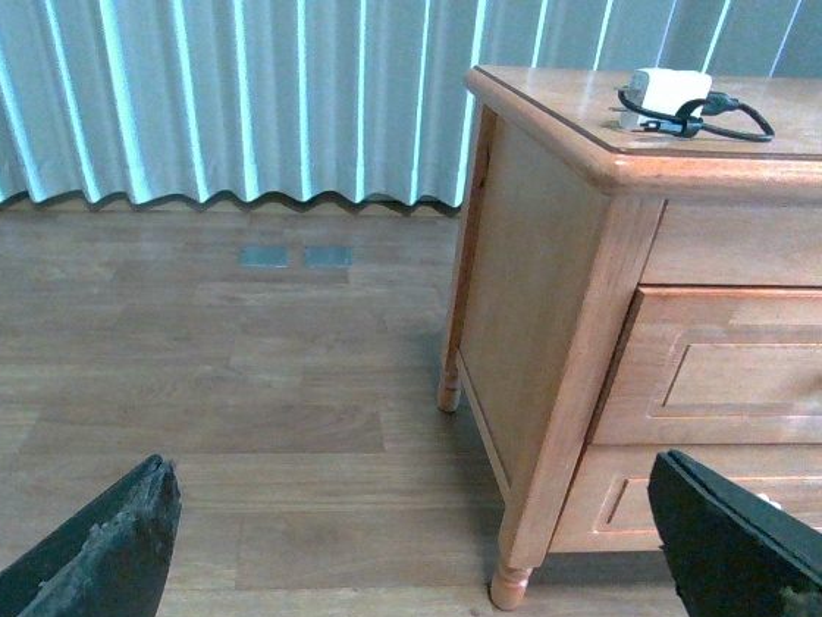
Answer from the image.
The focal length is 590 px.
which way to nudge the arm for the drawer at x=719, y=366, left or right From what I can see, right.
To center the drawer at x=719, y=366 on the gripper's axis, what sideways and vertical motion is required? It's 0.272 metres to the right and 0.159 metres down.
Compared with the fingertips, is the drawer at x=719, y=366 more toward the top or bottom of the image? The drawer at x=719, y=366 is nearer the top of the image than the fingertips.
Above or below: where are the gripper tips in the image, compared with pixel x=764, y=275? The gripper tips appear below pixel x=764, y=275 in the image.
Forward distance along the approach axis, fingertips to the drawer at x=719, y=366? Looks like 0.303 metres.
